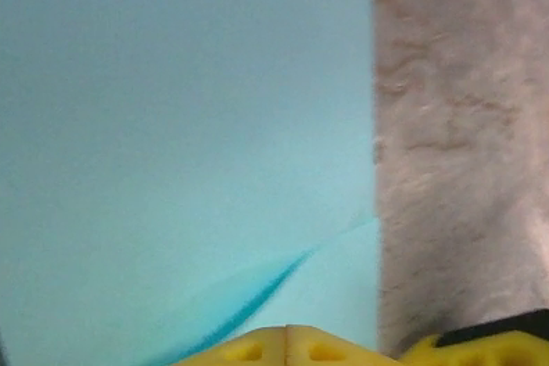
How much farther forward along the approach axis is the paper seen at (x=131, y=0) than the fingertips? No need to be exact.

2 cm

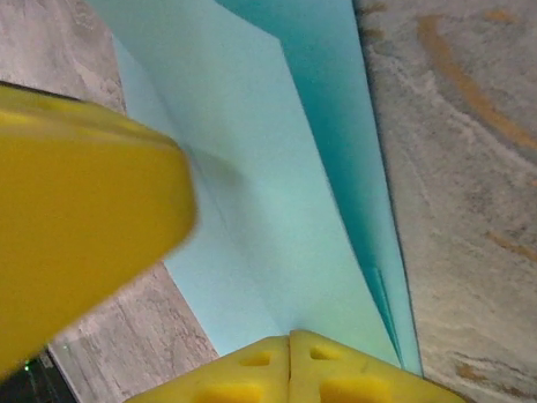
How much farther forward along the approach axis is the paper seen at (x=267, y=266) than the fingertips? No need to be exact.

1 cm

